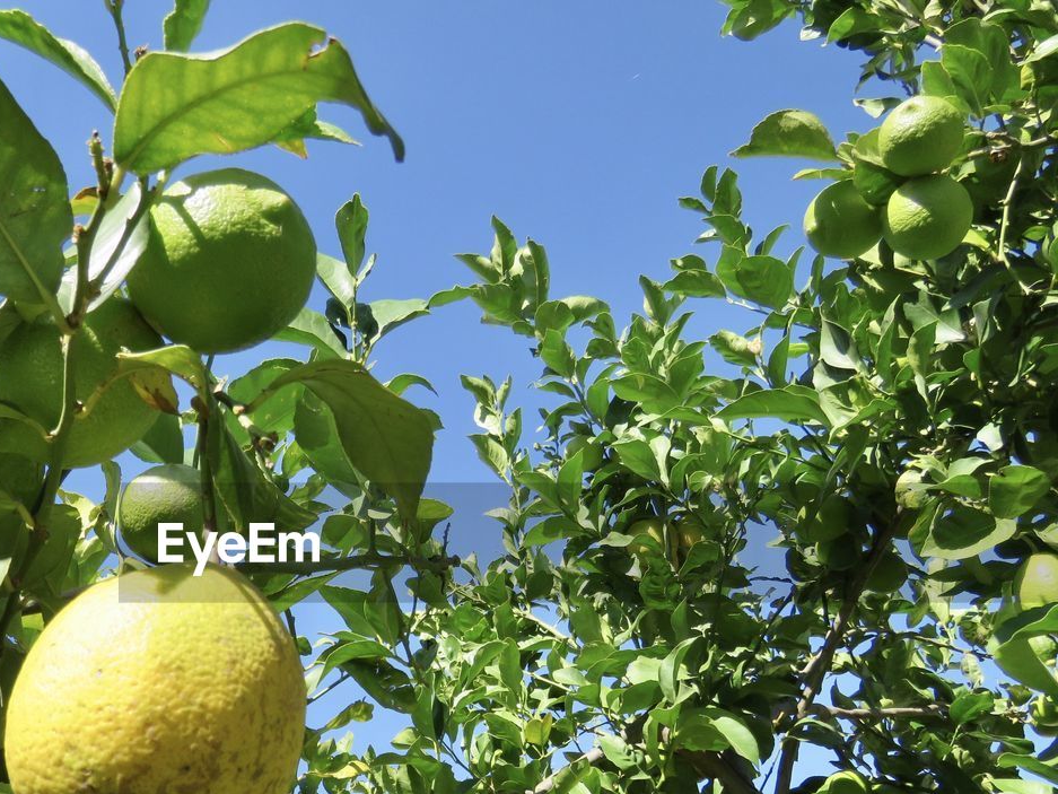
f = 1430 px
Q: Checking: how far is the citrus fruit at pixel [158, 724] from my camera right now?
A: ~37.2 centimetres
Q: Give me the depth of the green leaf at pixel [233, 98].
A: ~36.9 centimetres
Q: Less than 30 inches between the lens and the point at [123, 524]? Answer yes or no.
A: yes
